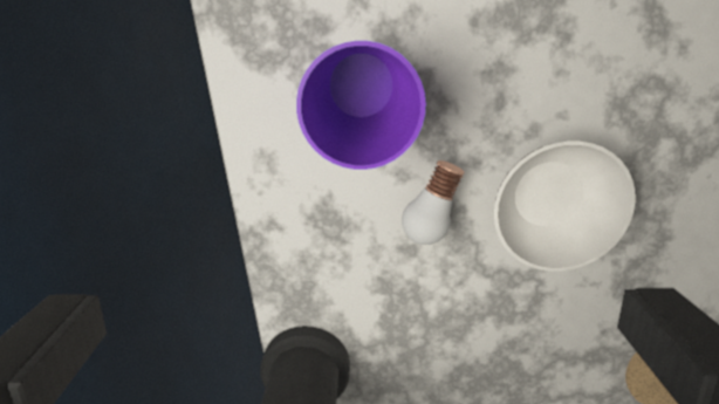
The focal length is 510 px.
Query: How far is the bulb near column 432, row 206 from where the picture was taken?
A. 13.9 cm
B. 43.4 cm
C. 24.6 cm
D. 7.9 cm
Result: B.
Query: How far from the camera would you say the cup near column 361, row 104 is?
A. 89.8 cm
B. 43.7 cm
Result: B.
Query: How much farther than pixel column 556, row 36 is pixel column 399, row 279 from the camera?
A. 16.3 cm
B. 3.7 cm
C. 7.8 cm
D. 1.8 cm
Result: C.
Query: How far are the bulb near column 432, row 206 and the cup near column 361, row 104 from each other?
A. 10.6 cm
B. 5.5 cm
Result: A.
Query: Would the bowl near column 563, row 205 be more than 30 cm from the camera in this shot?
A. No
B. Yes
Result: B.
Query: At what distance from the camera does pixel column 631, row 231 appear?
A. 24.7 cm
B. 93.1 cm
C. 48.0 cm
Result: C.
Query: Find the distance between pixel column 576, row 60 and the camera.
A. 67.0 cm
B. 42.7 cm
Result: B.
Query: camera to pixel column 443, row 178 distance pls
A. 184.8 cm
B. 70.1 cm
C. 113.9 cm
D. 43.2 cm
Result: D.
